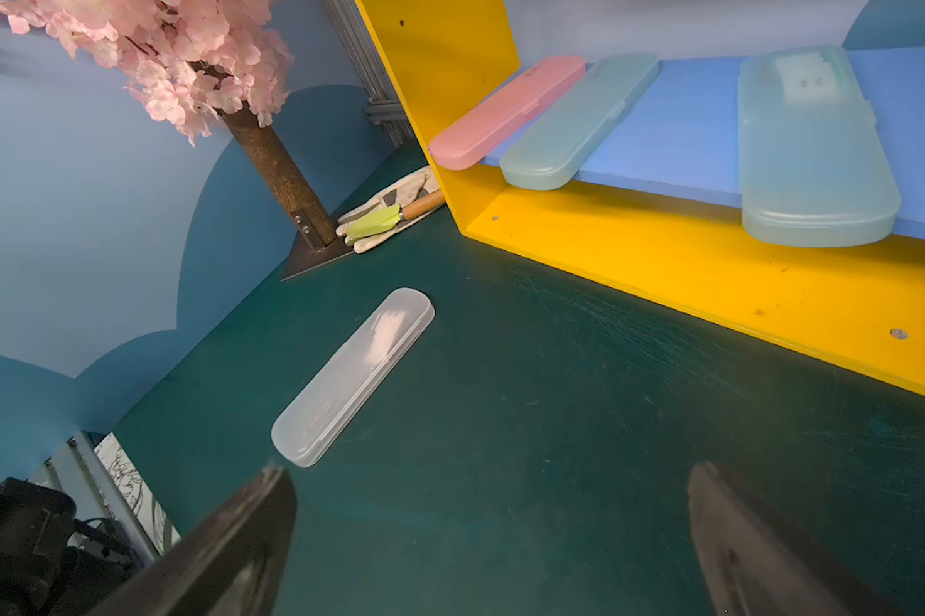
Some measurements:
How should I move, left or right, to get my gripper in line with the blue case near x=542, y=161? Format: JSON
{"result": "right"}
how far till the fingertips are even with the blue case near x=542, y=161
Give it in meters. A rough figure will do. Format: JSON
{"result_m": 0.32}
